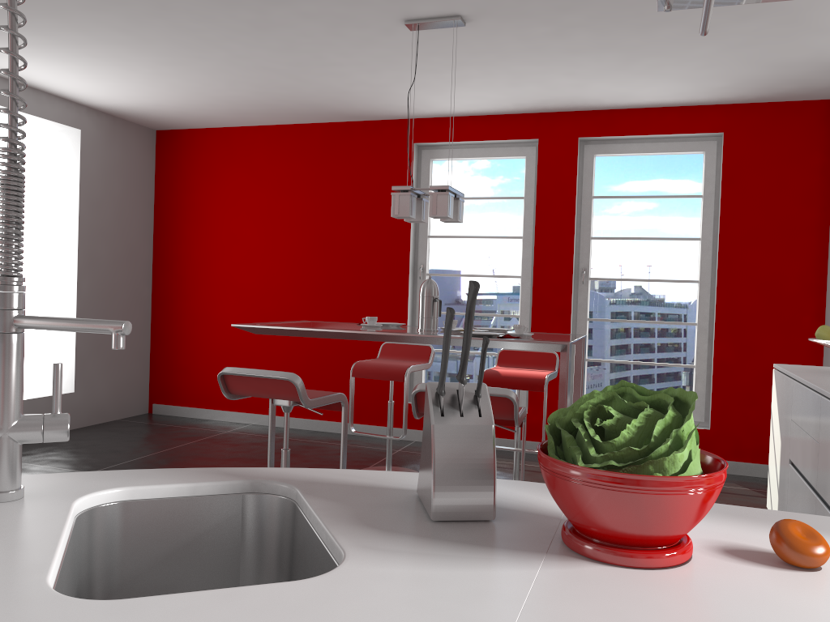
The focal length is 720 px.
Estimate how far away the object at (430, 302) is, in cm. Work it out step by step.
Opposite edges: (430, 277), (428, 334)
Actual span ≈ 29.6 cm
Span in pixels = √((430 − 428)² + (334 − 277)²) = 57 px
Distance from the camera = focal length × actual span / span in pixels = 720 × 29.6 / 57 = 373.9 cm
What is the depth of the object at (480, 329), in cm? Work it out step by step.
Opposite edges: (452, 330), (491, 330)
Actual span ≈ 20.0 cm
Span in pixels = 491 − 452 = 39 px
Distance from the camera = focal length × actual span / span in pixels = 720 × 20.0 / 39 = 369.2 cm
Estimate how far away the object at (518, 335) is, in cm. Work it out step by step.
Opposite edges: (506, 334), (533, 334)
Actual span ≈ 13.4 cm
Span in pixels = 533 − 506 = 27 px
Distance from the camera = focal length × actual span / span in pixels = 720 × 13.4 / 27 = 357.3 cm
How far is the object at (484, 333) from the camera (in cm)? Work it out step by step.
Opposite edges: (454, 331), (507, 333)
Actual span ≈ 24.9 cm
Span in pixels = √((507 − 454)² + (333 − 331)²) = 53 px
Distance from the camera = focal length × actual span / span in pixels = 720 × 24.9 / 53 = 338.3 cm
